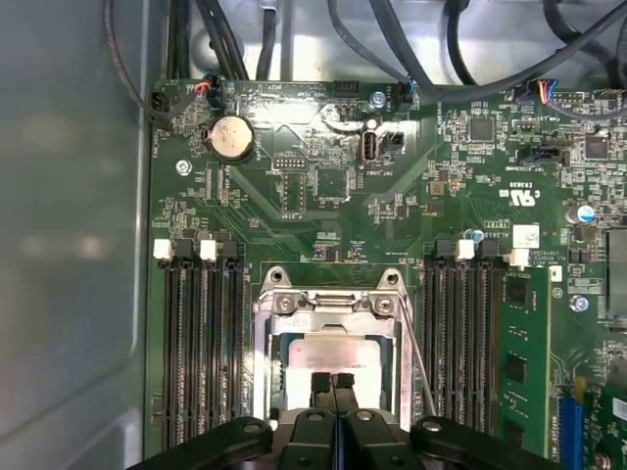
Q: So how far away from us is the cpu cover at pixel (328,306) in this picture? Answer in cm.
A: 18.2 cm
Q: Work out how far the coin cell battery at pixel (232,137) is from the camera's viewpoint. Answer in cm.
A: 18.4 cm
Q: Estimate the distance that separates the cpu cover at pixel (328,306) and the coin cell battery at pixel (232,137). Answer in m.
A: 0.092 m
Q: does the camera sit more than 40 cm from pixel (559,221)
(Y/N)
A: N
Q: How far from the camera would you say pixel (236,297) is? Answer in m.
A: 0.185 m
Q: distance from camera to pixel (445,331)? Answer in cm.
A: 18.6 cm
